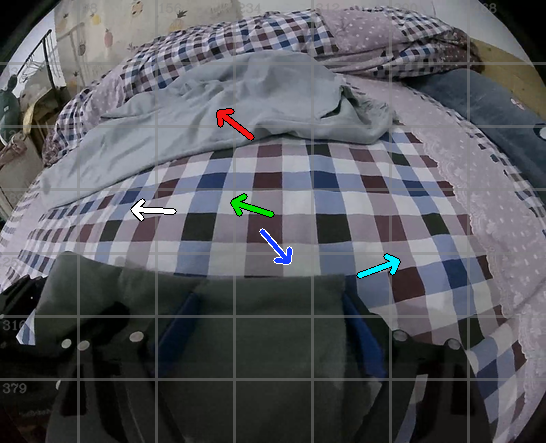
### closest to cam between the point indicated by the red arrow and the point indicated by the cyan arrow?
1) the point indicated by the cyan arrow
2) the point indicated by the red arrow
1) the point indicated by the cyan arrow

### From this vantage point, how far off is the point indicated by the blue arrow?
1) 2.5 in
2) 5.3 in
2) 5.3 in

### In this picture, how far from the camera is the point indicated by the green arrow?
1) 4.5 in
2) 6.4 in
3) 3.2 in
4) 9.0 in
2) 6.4 in

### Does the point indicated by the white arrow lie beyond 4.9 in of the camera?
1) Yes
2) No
1) Yes

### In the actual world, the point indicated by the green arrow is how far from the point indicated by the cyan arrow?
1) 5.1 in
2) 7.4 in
1) 5.1 in

